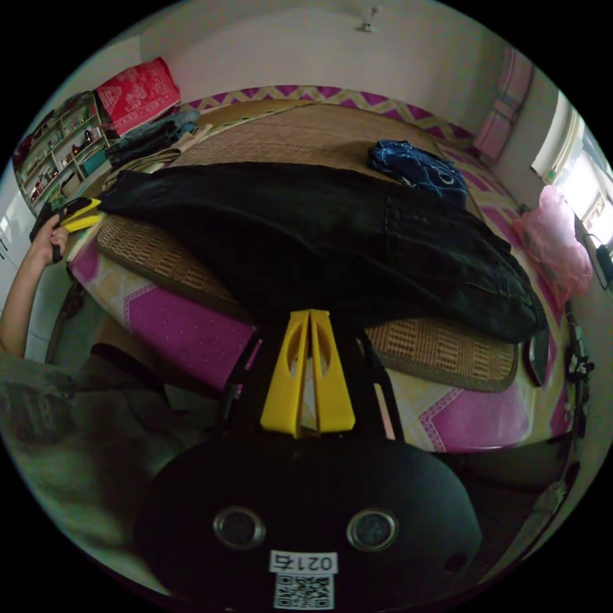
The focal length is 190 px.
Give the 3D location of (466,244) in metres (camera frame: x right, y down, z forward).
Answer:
(0.305, -0.123, 0.272)

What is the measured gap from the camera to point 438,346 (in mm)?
215

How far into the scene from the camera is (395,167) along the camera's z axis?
1.276 feet

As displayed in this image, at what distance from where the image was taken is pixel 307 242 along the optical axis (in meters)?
0.249

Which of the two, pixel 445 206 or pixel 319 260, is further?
pixel 445 206

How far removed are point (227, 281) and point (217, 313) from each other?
4.5cm

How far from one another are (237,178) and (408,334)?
0.455 m

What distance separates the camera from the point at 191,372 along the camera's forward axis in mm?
203

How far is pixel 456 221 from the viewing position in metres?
0.305

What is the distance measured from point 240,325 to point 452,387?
0.964 feet

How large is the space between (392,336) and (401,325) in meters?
0.021

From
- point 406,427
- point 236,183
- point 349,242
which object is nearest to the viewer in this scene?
point 406,427

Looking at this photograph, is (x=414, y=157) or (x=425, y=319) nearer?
(x=425, y=319)

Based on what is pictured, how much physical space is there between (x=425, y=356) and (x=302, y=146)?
0.636 m

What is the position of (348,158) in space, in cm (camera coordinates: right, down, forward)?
(11.7, -42.1, 43.6)

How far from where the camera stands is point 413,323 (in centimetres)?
22.9

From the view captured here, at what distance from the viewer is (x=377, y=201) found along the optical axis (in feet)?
1.042

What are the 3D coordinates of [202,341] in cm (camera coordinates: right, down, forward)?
(-13.4, 4.4, 21.9)

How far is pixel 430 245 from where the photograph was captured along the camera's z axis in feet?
0.781

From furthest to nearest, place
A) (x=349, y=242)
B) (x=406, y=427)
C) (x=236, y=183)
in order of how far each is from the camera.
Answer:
(x=236, y=183), (x=349, y=242), (x=406, y=427)

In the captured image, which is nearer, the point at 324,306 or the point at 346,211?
the point at 324,306

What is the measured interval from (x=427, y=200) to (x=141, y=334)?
1.959ft

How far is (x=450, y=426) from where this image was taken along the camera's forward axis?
0.563ft
